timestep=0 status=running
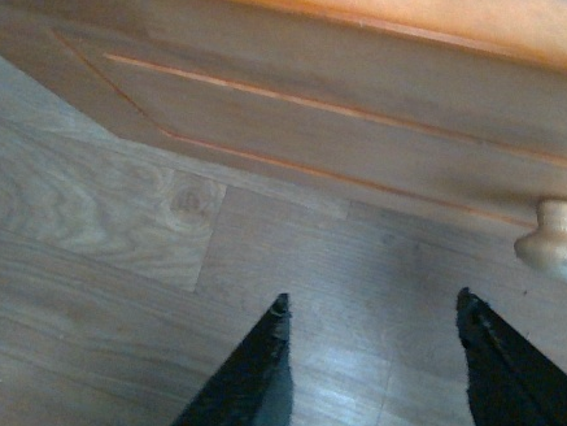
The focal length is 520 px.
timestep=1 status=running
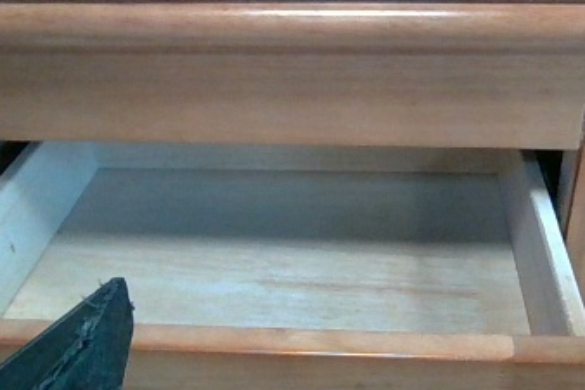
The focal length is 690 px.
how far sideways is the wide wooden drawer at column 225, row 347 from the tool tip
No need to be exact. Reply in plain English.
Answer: Roughly 6 cm left for the wide wooden drawer at column 225, row 347.
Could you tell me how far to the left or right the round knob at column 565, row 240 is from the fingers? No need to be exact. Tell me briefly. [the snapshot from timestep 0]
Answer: About 6 cm right.
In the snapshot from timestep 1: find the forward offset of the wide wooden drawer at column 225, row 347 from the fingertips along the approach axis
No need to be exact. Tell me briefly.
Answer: About 13 cm.
